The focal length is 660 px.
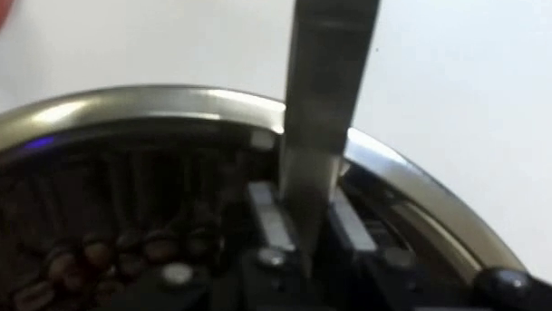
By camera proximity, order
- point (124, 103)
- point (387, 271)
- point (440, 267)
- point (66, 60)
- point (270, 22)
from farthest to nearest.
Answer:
point (270, 22) > point (66, 60) > point (440, 267) > point (124, 103) > point (387, 271)

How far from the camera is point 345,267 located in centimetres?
14.4

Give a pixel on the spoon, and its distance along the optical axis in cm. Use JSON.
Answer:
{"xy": [331, 45], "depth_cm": 13.1}

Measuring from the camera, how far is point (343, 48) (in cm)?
13.1

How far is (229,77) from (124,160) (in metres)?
0.081

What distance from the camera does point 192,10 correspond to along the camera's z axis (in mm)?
250

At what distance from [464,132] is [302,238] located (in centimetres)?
12.2

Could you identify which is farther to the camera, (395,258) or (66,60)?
(66,60)

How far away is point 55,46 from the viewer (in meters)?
0.235

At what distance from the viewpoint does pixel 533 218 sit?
258 mm

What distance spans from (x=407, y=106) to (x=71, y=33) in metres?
0.128

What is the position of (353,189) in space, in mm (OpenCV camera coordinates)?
(21, 9, 189)

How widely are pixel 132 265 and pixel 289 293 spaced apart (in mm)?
91

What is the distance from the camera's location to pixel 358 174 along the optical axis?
18.7 centimetres

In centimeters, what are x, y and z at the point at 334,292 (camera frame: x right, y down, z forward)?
(1.2, 3.0, 14.8)

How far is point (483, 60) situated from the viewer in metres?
0.271

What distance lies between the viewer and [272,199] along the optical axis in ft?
0.525

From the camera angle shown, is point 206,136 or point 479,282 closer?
point 479,282
